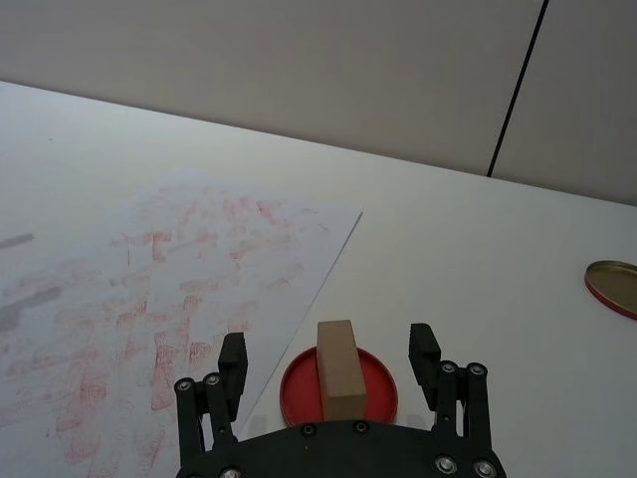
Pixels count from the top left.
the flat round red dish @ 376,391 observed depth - 22.7 centimeters
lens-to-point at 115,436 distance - 19.7 centimeters
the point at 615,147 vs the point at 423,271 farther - the point at 615,147
